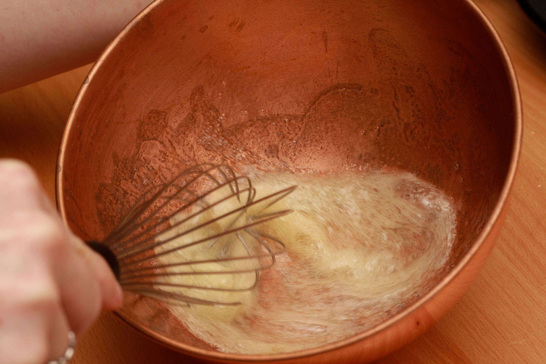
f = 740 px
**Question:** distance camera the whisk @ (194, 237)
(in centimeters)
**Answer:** 45.4 centimeters

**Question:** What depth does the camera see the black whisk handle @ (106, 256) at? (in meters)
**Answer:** 0.346 meters

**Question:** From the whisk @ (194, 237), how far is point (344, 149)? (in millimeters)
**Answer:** 124 millimeters

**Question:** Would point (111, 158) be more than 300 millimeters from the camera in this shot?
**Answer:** Yes

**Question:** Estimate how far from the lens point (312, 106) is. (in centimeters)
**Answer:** 51.1 centimeters

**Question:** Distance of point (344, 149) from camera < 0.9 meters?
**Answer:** Yes

